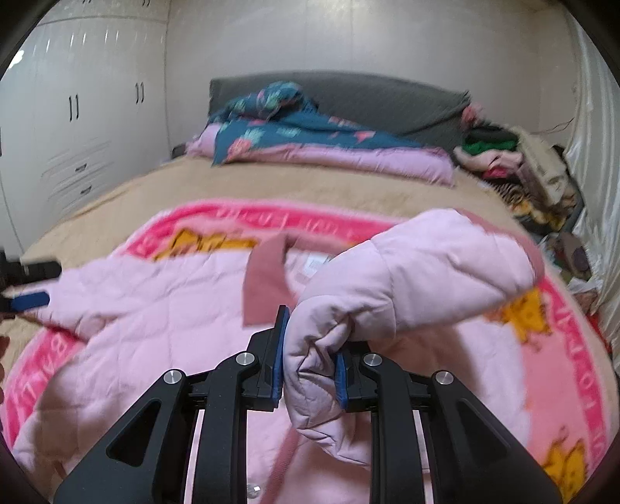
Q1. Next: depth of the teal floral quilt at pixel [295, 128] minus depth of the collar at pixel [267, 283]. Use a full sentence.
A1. Taking the collar at pixel [267, 283] as the reference, the teal floral quilt at pixel [295, 128] is farther away by 80.6 cm.

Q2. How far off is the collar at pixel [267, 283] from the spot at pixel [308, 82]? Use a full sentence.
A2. The distance from the spot at pixel [308, 82] to the collar at pixel [267, 283] is 176.6 cm.

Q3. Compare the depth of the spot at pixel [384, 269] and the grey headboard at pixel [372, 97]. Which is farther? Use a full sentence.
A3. When the spot at pixel [384, 269] and the grey headboard at pixel [372, 97] are compared by camera distance, the farther is the grey headboard at pixel [372, 97].

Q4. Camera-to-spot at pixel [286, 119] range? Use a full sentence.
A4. The estimated depth of the spot at pixel [286, 119] from the camera is 116.2 cm.

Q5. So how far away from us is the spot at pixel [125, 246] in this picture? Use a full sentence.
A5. The distance between the lens and the spot at pixel [125, 246] is 41.8 cm.

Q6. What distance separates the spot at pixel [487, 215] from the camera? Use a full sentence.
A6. The distance between the camera and the spot at pixel [487, 215] comes out to 67.7 cm.

